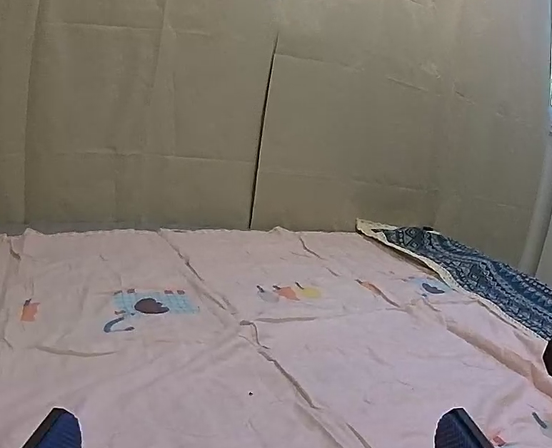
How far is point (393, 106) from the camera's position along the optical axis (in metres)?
1.231

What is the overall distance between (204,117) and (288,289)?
1.688 feet

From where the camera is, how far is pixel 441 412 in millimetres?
426

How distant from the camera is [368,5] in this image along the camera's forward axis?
1111 mm

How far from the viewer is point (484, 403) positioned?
455mm

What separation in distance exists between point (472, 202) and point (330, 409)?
1247 mm

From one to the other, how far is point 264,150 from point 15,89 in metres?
0.637

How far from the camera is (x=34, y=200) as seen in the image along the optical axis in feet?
3.080

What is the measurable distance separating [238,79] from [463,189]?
84.9 cm

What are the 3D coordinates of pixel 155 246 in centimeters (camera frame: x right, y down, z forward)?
(-24.8, 4.3, 88.4)

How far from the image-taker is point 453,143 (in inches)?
52.99

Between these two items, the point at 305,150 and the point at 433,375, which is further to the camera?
the point at 305,150

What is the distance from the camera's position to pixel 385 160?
4.168ft

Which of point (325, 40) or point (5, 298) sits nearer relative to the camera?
point (5, 298)

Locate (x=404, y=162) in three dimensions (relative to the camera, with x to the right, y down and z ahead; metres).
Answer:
(0.390, -0.195, 1.300)

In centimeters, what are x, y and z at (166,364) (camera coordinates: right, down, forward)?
(-12.2, 15.4, 46.0)

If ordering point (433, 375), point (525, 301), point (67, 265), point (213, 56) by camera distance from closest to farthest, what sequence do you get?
point (433, 375) < point (67, 265) < point (525, 301) < point (213, 56)

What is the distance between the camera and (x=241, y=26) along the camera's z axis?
3.316ft

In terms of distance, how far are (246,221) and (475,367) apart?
2.434ft

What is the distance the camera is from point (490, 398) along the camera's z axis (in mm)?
465

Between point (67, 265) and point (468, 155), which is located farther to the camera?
point (468, 155)

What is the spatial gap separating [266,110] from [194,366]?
2.553 feet

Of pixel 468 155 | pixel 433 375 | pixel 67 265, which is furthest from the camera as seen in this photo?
pixel 468 155
